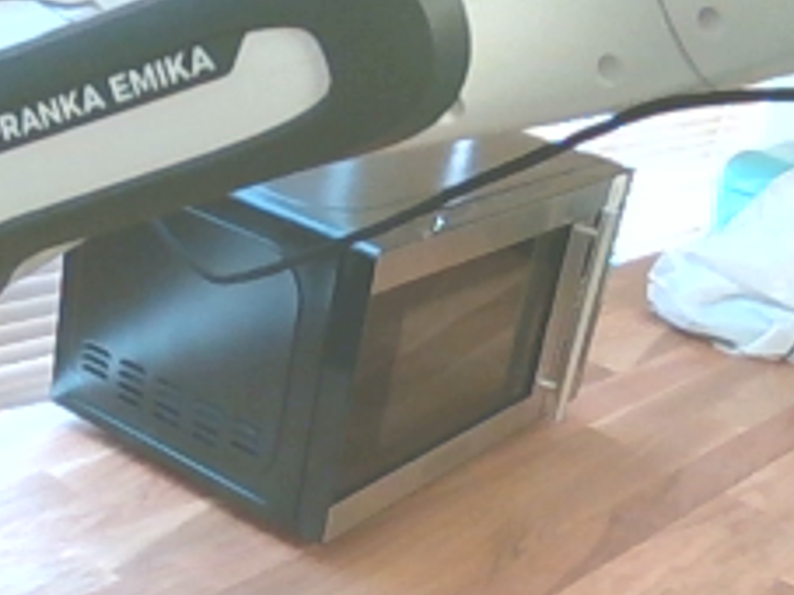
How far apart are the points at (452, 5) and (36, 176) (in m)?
0.14
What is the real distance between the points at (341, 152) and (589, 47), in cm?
7.4
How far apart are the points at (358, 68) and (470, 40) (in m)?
0.03
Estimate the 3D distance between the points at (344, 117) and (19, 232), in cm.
11.5
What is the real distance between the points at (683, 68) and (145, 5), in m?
0.15
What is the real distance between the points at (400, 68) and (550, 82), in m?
0.05
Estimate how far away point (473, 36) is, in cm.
38.4
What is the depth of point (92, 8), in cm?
52.4
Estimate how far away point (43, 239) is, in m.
0.44
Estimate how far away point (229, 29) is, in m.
0.39
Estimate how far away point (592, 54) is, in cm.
39.0
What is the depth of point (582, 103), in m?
0.41
